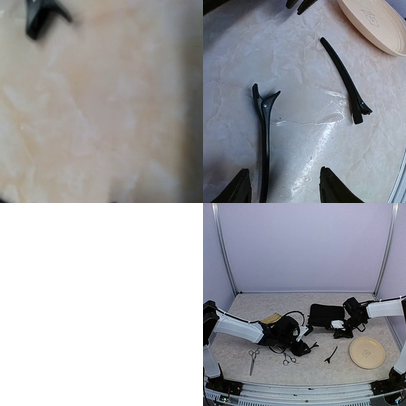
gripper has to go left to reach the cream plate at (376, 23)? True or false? false
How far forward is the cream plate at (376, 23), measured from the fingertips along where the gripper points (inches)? 8.5
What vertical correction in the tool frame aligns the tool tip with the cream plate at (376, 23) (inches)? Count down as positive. -5.0
